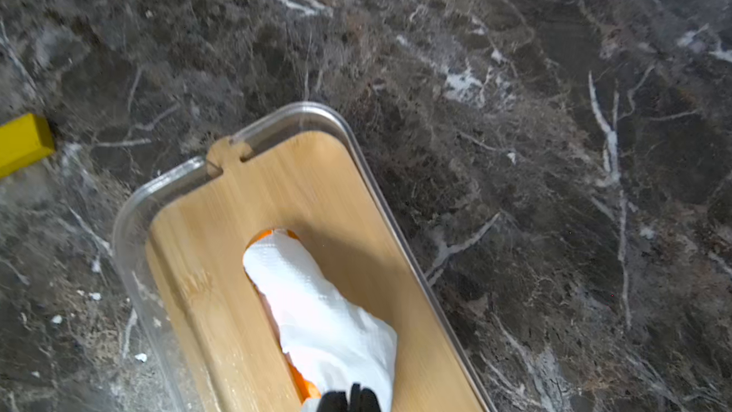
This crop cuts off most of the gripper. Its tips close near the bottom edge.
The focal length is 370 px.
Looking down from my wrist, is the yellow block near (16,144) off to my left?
Yes.
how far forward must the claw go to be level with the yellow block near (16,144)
0.199 meters.
